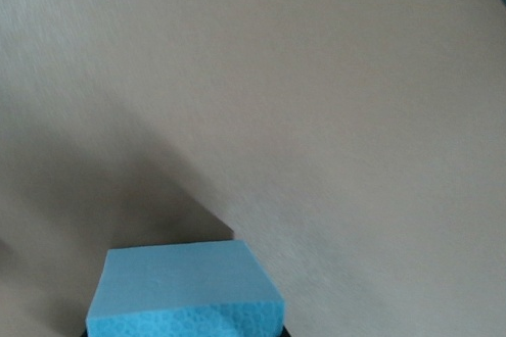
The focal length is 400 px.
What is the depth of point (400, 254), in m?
0.210
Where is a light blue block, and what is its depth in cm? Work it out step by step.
Position in the image: (184, 321)
Opposite edges: (89, 334), (277, 334)
Apparent span = 277 − 89 = 188 px
Actual span ≈ 5.9 cm
Depth = focal length × actual span ÷ apparent span = 400 × 5.9 ÷ 188 = 12.6 cm
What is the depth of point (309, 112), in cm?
18.2
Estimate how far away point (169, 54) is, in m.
0.163
